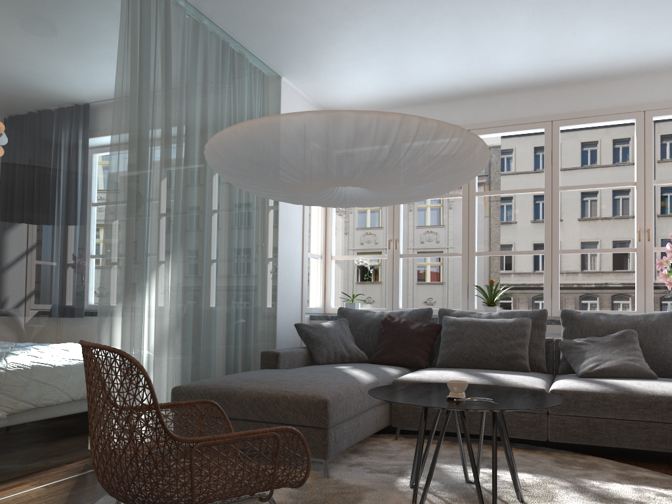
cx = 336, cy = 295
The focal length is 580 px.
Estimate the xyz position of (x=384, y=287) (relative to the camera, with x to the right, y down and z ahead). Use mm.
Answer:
(5383, -953, 64770)

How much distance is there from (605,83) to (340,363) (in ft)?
10.3

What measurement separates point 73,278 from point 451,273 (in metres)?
59.9

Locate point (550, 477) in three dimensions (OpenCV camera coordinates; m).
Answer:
(1.09, 0.92, 2.94)

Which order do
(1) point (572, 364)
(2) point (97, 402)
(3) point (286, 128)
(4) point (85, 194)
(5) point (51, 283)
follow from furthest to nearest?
(1) point (572, 364) > (4) point (85, 194) > (5) point (51, 283) > (3) point (286, 128) > (2) point (97, 402)

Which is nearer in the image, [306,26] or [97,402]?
[97,402]

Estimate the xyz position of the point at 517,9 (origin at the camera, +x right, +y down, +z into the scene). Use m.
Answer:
(1.16, -1.83, 3.72)

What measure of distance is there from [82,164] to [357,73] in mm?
2611

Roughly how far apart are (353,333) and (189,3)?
8.66 feet

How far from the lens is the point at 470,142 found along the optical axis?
259cm

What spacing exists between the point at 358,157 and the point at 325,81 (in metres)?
2.72

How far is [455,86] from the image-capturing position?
498 centimetres

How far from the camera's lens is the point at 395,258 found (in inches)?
211

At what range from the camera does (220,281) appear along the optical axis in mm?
4014

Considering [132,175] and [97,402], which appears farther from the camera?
[132,175]

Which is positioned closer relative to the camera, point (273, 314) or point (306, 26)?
point (306, 26)

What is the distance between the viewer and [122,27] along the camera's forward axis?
10.4ft

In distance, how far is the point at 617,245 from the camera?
175ft

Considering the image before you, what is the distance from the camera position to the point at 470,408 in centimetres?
218

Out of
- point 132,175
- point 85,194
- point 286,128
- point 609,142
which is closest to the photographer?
point 286,128

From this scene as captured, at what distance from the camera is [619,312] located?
182 inches

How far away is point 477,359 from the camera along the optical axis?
4.17 meters

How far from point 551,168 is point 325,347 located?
2438 millimetres
